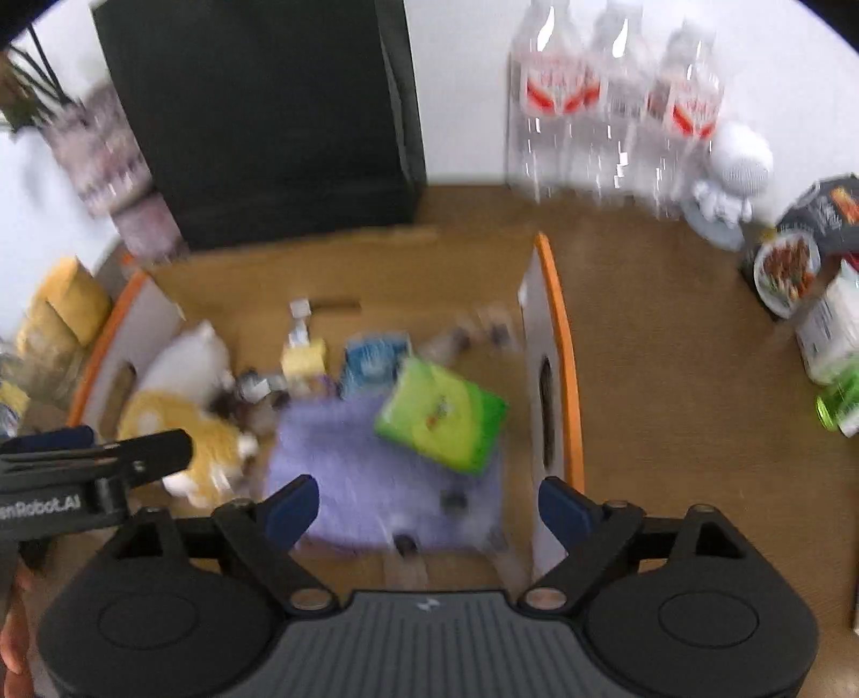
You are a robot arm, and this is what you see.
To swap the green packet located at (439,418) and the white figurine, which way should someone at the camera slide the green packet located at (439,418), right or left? Right.
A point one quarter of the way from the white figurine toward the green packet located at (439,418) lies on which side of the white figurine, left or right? Left.
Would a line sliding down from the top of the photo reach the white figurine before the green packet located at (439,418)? Yes.
